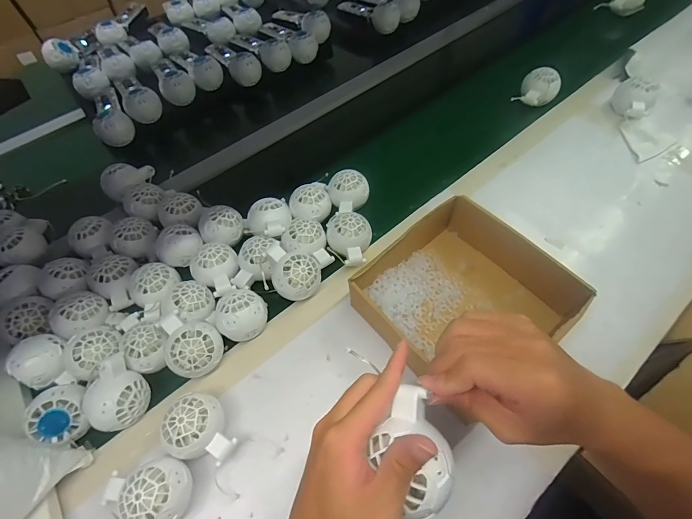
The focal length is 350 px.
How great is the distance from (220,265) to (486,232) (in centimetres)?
35.8

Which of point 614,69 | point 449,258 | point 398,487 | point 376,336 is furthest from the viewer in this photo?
point 614,69

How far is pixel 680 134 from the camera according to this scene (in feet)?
2.224

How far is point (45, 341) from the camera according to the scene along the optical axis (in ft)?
1.360

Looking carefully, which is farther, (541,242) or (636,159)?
(636,159)

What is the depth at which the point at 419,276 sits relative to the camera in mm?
474

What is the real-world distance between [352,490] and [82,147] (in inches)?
34.38

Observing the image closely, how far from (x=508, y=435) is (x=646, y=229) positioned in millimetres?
433

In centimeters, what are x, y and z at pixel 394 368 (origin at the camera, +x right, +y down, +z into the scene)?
(3.5, 7.9, 25.3)

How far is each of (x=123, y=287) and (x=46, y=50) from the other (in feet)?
2.053

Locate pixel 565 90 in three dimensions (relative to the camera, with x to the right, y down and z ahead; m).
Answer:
(0.414, -0.318, 0.658)

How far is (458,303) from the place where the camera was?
1.500ft

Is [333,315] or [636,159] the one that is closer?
[333,315]

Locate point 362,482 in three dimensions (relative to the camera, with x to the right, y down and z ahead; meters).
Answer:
(0.010, 0.133, 0.208)

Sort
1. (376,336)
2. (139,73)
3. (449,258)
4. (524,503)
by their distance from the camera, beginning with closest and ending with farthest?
(524,503)
(376,336)
(449,258)
(139,73)

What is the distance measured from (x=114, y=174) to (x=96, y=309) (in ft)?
0.764

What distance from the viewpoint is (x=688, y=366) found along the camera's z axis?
392mm

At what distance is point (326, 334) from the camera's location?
0.446 meters

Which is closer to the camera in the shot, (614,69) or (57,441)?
(57,441)

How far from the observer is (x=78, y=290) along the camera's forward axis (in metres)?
0.457

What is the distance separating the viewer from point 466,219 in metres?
0.474

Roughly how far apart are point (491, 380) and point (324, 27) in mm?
793

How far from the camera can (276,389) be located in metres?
0.422
